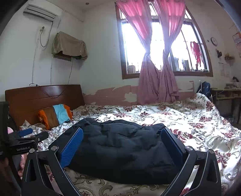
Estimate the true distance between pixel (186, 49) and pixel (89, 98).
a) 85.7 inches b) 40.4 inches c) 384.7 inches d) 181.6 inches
a
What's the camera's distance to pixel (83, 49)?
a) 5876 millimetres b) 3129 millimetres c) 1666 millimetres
c
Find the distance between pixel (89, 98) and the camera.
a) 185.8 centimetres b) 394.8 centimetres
a
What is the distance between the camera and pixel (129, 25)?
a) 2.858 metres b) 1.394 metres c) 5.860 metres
b
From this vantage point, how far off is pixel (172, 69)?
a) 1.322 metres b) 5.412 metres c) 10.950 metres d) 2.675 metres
a
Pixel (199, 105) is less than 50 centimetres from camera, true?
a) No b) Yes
a
